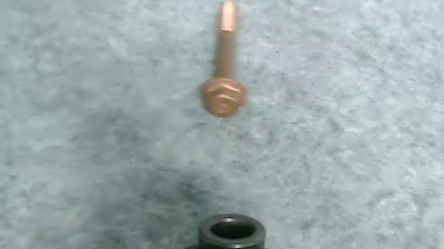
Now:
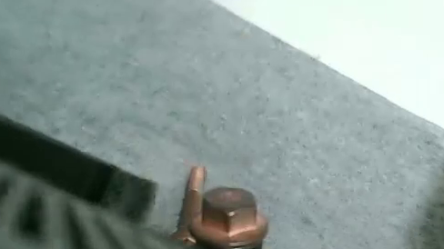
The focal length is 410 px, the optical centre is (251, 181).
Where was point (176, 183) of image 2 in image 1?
[203, 24]
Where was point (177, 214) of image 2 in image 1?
[210, 61]
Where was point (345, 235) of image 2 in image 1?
[410, 68]
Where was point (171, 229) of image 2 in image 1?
[202, 79]
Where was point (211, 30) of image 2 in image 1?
out of view
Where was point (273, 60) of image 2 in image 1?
out of view
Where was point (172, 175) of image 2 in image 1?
[197, 16]
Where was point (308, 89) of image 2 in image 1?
out of view
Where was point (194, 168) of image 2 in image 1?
[221, 4]
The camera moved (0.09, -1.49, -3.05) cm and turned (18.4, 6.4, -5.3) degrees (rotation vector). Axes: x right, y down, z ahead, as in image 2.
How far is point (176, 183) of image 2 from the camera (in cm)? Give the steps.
Match in image 1: (203, 24)
Lens distortion: small
With the camera's turn undone = (203, 24) rotated by (-18.4, -6.4, 5.3) degrees = (169, 156)
Shift in y = 156 - 183 = -27 px
Pixels from centre = 156 - 181 = -25 px
Depth = (focal length * move down - pixels from centre * move ahead) / shift = (410 * (-1.49) - (-25) * (-3.05)) / (-27) = (-610.9 - 76.25) / (-27) = -687.15 / (-27) = 25.4 cm
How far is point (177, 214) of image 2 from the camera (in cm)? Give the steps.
Match in image 1: (210, 61)
Lens distortion: small
With the camera's turn undone = (210, 61) rotated by (-18.4, -6.4, 5.3) degrees = (170, 190)
Shift in y = 190 - 214 = -24 px
Pixels from centre = 190 - 181 = 9 px
Depth = (focal length * move down - pixels from centre * move ahead) / shift = (410 * (-1.49) - 9 * (-3.05)) / (-24) = (-610.9 - (-27.45)) / (-24) = -583.45 / (-24) = 24.3 cm
